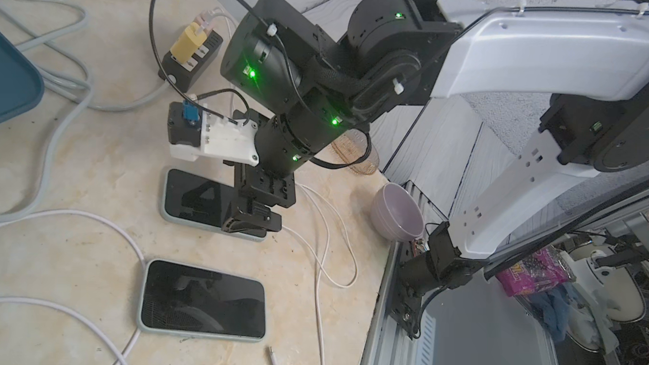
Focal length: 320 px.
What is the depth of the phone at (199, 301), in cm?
36.8
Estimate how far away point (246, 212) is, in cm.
34.5
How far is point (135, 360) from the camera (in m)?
0.301
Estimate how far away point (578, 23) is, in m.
0.237
